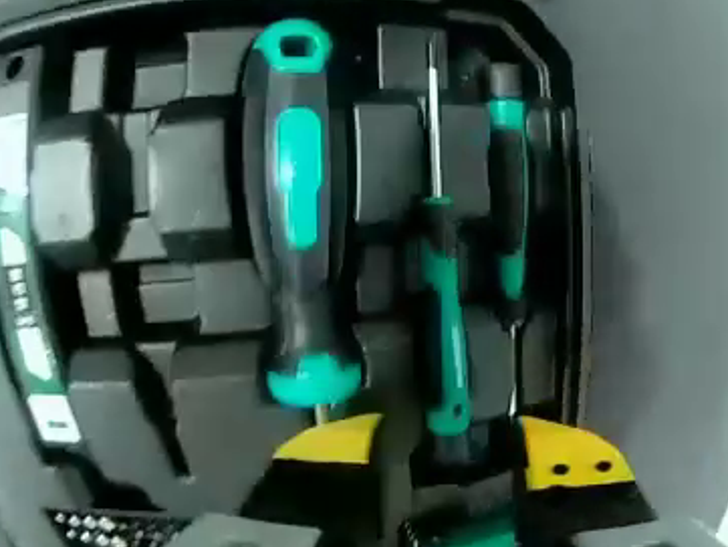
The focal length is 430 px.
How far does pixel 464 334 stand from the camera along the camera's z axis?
12.9 centimetres

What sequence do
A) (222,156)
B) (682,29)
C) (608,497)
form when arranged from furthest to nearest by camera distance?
(682,29)
(222,156)
(608,497)

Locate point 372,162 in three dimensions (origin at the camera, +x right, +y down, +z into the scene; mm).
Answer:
(2, -30, 113)

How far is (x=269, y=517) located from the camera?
71mm

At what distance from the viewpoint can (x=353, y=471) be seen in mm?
86

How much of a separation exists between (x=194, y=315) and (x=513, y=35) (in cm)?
14.0

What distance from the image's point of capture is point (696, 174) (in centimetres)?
15.9

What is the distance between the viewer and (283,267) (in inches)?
4.39

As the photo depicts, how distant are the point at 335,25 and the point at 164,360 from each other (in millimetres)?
114

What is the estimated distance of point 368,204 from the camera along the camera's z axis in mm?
115

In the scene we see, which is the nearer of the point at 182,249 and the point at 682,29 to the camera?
the point at 182,249

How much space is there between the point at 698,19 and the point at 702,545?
0.246 metres

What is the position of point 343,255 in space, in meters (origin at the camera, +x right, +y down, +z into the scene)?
(-0.006, -0.005, 0.118)

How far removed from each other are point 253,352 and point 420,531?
0.292ft

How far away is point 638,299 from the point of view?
0.512ft

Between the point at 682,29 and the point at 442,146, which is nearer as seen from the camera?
the point at 442,146

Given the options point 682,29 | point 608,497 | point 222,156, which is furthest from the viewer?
point 682,29

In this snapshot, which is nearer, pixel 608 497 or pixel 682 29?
pixel 608 497

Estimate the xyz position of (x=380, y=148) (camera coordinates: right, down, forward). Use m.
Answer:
(0.004, -0.034, 0.113)

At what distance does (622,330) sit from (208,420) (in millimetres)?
160

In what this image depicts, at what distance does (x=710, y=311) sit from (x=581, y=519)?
0.190m

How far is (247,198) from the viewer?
0.355 feet

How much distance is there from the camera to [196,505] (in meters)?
0.121
